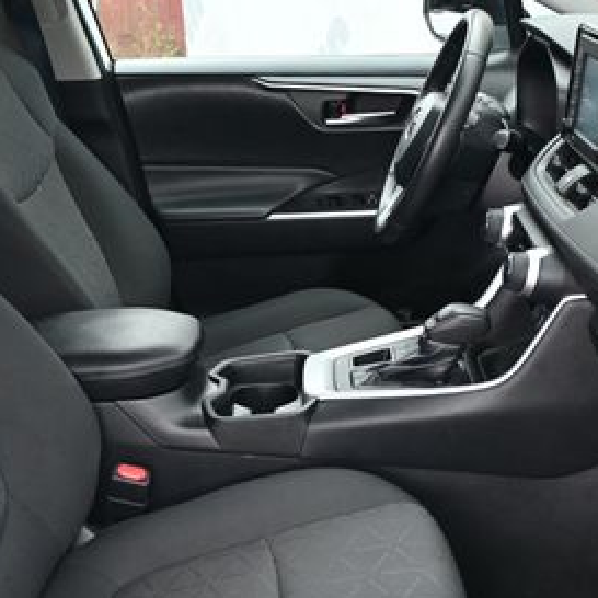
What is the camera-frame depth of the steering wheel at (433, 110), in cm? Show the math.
Opposite edges: (483, 10), (386, 241)
True size parallel to the image plane ≈ 38.2 cm
Size in pixels = √((483 − 386)² + (241 − 10)²) = 251 px
Focal length ≈ 1130 px
Distance = focal length × true size / size in pixels = 1130 × 38.2 / 251 = 172.0 cm
